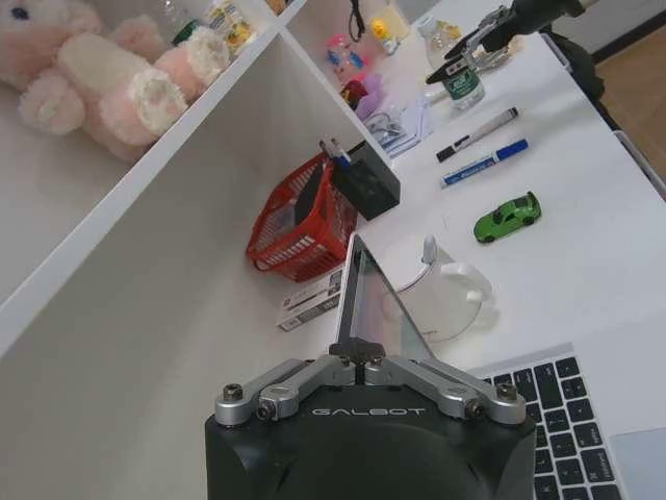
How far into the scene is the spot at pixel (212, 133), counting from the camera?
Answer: 83.0 cm
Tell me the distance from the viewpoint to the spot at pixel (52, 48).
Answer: 49.8 cm
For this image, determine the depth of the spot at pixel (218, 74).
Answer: 54.7 cm
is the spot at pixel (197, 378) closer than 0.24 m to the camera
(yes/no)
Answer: no
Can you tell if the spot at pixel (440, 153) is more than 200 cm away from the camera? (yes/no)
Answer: no
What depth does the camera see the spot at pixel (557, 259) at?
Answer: 42.7 cm
